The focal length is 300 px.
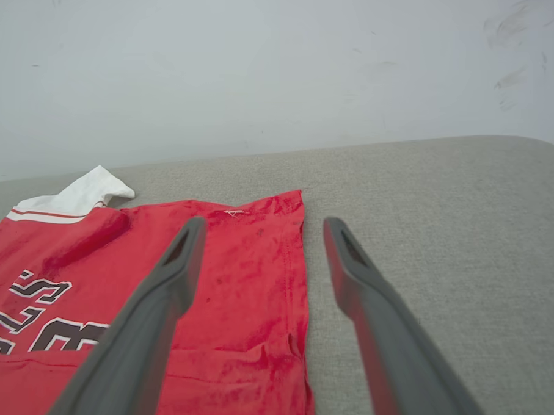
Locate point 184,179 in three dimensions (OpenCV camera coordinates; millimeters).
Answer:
(-129, -39, 409)

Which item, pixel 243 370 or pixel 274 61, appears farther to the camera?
pixel 274 61

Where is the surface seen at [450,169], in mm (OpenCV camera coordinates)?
(200, -44, 354)

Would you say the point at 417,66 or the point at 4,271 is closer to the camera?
the point at 4,271

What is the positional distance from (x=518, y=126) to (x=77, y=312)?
0.733 meters

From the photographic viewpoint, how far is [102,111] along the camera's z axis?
0.595 m

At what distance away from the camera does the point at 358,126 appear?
1.912 ft

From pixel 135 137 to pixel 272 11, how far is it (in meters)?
0.368

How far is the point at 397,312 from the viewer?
0.230 ft

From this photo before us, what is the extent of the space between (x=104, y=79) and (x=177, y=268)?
2.044 feet

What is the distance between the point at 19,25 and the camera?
503 millimetres

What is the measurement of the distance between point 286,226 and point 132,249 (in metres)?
0.157

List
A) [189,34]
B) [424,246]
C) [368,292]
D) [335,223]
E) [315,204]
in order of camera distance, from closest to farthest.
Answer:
[368,292]
[335,223]
[424,246]
[315,204]
[189,34]

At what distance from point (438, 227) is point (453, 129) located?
0.387 meters

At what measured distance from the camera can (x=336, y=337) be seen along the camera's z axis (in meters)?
0.206

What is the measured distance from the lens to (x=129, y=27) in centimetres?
50.1

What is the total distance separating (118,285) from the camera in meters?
0.257

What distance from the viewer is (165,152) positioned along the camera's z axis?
0.644 meters

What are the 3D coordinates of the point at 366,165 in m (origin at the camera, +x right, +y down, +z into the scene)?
(0.111, -0.054, 0.382)

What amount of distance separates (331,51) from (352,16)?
0.057 metres

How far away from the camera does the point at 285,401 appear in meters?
0.172

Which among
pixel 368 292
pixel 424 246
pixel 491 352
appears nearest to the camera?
pixel 368 292
